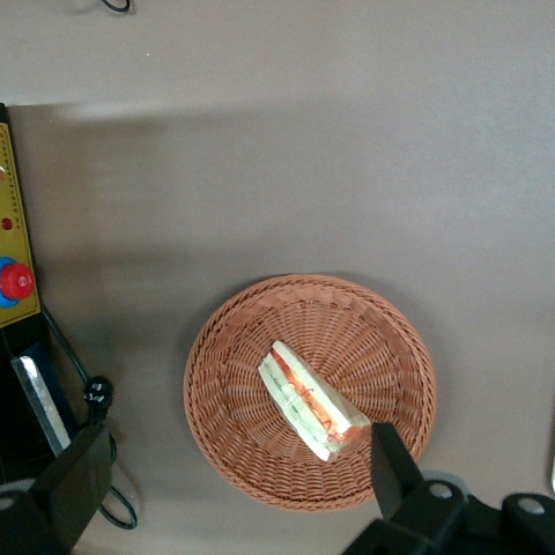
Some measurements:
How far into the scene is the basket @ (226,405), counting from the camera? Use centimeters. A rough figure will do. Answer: 57
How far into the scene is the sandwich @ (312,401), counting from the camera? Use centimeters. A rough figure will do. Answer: 48
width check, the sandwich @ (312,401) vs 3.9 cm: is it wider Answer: yes
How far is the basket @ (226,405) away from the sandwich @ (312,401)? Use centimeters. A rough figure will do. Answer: 14
